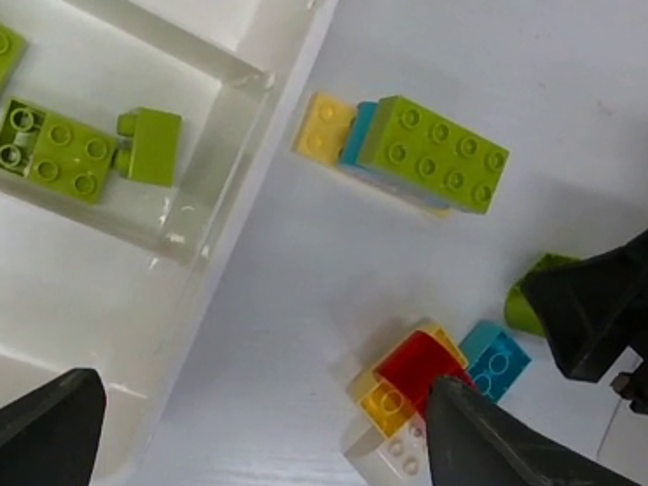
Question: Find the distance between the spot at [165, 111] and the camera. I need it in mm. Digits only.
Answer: 330

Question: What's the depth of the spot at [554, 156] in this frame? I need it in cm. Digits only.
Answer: 42.0

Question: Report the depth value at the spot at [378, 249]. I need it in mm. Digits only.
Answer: 383

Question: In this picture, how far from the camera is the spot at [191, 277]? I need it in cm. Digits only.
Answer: 26.9

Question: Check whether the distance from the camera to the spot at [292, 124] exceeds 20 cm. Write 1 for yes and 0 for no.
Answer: 1

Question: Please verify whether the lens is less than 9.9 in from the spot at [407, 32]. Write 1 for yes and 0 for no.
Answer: 0

